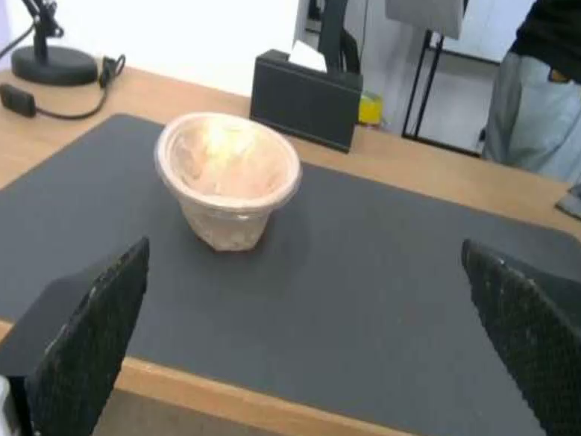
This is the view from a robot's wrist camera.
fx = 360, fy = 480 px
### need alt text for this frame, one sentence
A robot gripper's view of a translucent bowl on a dark mat, with a black tissue box and a lamp base behind it.

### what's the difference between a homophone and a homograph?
Homophones sound the same but differ in meaning, while homographs are spelled the same but differ in meaning.

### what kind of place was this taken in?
It looks like an indoor workspace such as an office or lab, with a person standing in the background.

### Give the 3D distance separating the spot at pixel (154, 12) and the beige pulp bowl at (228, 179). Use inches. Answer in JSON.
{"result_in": 20.6}

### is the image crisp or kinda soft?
It's a bit soft and low-res, with the bright background washed out in places.

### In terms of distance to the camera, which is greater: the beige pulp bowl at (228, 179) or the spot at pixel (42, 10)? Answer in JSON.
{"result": "spot at pixel (42, 10)"}

